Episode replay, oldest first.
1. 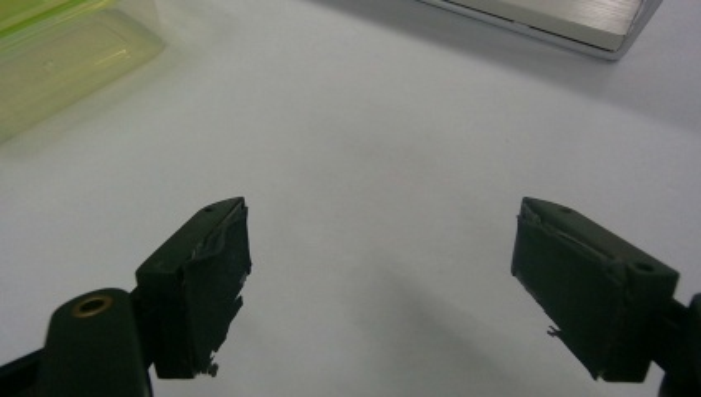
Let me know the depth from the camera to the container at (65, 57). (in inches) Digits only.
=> 8.1
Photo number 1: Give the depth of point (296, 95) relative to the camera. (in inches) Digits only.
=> 8.1
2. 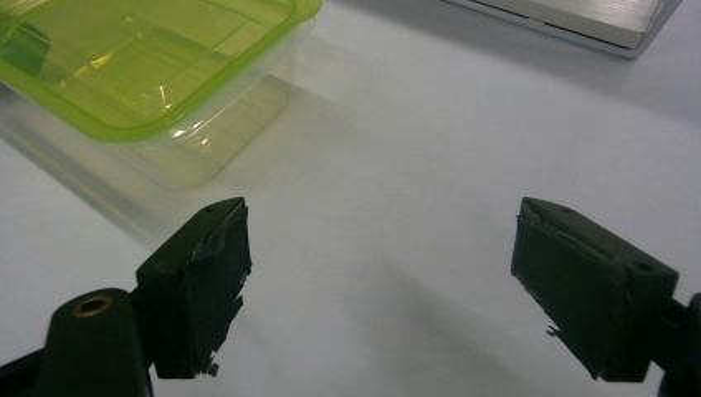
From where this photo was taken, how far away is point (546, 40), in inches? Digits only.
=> 8.6
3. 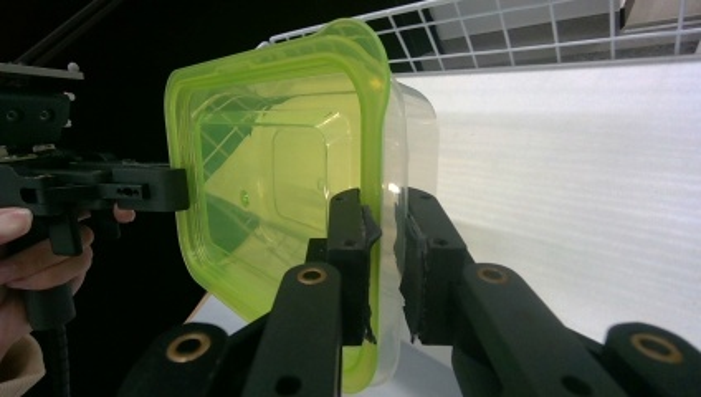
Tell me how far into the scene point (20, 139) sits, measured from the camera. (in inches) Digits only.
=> 8.9
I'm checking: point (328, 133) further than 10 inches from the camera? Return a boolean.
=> False
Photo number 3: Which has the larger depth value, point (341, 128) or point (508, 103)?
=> point (508, 103)
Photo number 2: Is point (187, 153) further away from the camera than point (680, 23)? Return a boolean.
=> False
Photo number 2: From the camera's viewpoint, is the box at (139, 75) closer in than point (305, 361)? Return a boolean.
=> False
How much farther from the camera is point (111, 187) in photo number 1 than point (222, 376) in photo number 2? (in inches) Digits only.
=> 1.9
